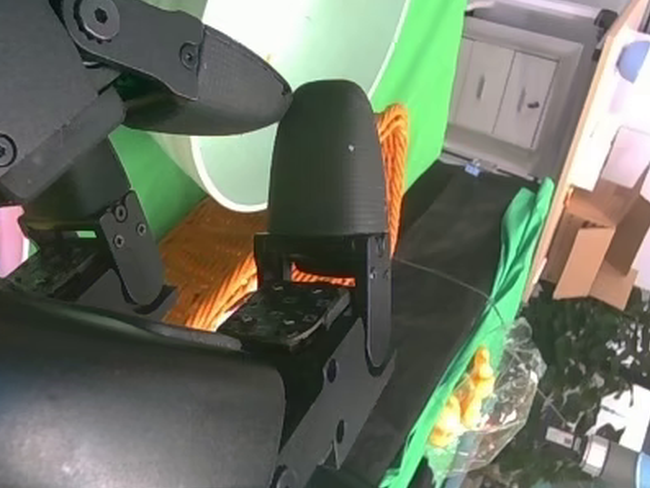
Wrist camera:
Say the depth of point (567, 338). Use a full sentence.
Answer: The distance from the camera to point (567, 338) comes out to 14.7 ft.
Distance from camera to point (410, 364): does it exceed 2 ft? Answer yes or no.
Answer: Yes.
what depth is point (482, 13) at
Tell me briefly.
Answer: From the lens, point (482, 13) is about 7.4 ft away.
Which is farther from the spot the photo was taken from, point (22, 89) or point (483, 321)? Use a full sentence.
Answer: Of the pair point (22, 89) and point (483, 321), the one farther out is point (483, 321).
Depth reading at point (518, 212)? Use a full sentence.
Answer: Relative to the camera, point (518, 212) sits at a depth of 4.3 ft.
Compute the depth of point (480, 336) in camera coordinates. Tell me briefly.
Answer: The distance between the lens and point (480, 336) is 3.9 ft.
